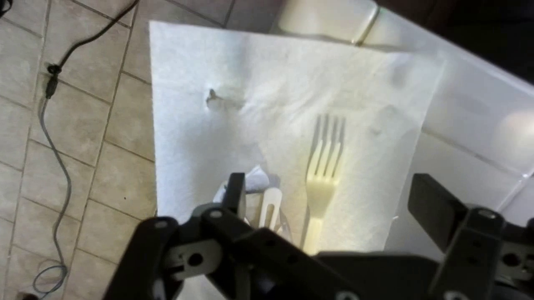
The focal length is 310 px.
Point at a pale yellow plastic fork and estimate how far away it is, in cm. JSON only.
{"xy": [320, 193], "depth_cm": 23.1}
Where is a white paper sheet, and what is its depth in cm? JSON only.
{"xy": [183, 137], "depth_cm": 21.2}
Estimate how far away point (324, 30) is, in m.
0.189
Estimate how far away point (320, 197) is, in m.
0.233
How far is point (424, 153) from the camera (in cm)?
21.6
